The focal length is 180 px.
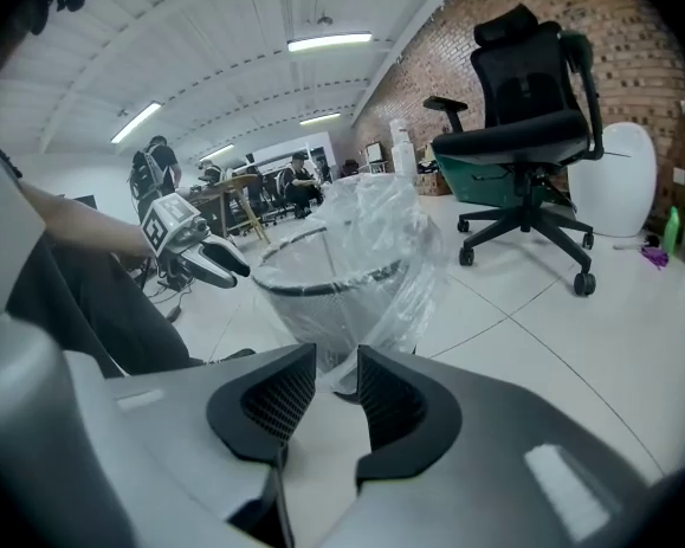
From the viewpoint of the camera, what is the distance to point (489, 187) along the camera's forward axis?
1.097 m

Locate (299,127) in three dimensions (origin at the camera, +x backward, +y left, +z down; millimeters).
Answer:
(-4468, 1315, -4569)

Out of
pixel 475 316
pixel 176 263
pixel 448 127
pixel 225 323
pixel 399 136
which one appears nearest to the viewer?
pixel 176 263

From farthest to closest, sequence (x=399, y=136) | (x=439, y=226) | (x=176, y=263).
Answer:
1. (x=399, y=136)
2. (x=439, y=226)
3. (x=176, y=263)

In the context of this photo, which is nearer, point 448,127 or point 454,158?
point 454,158

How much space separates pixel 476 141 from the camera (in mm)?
361

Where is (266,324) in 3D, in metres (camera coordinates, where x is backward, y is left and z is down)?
(-0.547, 0.246, 0.168)

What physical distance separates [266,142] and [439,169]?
17.576 ft

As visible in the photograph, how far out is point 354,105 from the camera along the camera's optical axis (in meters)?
4.174

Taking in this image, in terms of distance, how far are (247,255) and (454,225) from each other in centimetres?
168.9

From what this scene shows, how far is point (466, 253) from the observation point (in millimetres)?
545

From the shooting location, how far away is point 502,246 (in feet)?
1.994

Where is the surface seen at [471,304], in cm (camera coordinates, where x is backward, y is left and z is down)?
(-41.8, -34.4, 8.6)

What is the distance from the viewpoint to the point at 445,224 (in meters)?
1.019

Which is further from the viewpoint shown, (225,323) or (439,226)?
(439,226)

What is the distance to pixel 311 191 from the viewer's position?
9.355 feet

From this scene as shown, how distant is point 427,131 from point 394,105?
1.156 meters

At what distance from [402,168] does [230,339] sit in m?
3.210

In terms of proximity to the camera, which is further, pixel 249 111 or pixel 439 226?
pixel 249 111

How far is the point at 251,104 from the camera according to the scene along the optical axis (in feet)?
9.364

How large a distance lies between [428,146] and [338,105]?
13.647ft

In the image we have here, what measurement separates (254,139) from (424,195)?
548.8cm

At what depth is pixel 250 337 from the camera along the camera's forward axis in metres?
0.499
